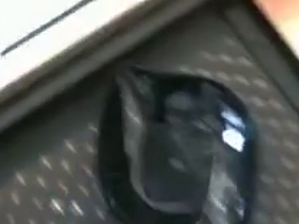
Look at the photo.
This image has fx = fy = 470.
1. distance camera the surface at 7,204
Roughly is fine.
About 10 inches.
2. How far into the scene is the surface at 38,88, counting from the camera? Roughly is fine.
About 10 inches.
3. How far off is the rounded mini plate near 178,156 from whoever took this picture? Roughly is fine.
About 9 inches.
